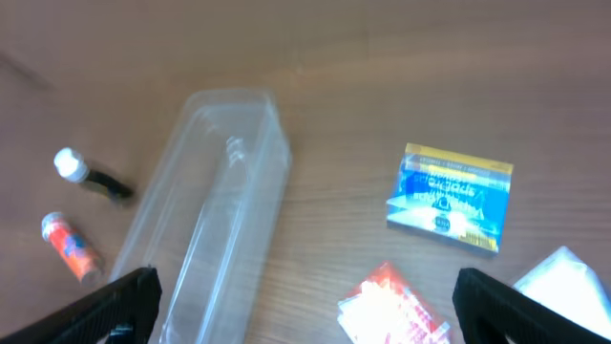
The container at column 200, row 233 lies roughly 37.3 cm from the fingertips.
To reach the red packet, the hand has to go right.
The box at column 449, row 201 sits 28.0 cm from the gripper's fingertips.
